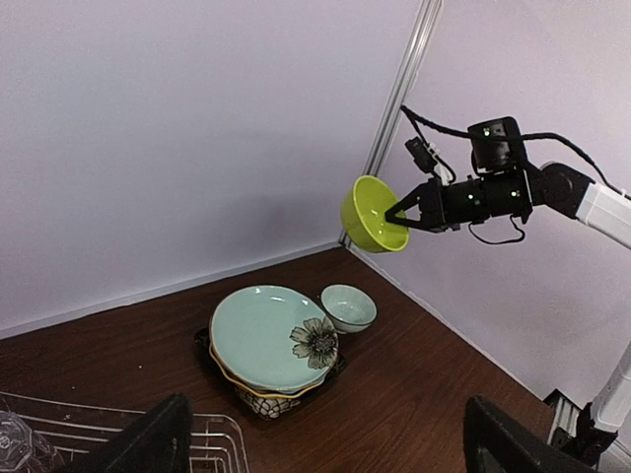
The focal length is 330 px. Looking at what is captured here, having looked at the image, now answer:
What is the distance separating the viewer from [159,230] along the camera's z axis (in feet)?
1.733

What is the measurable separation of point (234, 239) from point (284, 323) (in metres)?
0.237

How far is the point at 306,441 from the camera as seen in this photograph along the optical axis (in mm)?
410

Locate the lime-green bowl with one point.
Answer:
(370,212)

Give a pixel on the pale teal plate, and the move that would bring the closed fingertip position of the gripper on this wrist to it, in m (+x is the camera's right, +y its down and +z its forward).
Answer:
(262, 335), offset (-0.095, 0.083, 0.397)

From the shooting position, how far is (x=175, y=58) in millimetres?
389

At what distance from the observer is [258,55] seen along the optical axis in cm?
47.7

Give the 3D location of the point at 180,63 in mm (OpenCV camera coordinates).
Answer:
(-207, -264, 399)

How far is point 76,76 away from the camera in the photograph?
0.303m

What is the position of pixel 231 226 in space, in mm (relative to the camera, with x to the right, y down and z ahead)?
(-187, -41, 647)

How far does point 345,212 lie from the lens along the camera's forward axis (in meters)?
0.430

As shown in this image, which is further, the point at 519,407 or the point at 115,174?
the point at 519,407

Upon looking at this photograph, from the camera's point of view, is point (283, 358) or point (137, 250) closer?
point (283, 358)

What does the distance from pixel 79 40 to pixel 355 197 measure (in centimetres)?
42.7

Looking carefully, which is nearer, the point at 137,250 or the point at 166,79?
the point at 166,79

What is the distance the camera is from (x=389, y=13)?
0.602 meters

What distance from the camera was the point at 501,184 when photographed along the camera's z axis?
14.82 inches

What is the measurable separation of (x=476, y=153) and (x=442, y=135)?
0.376m

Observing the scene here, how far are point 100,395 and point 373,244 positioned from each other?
434 mm
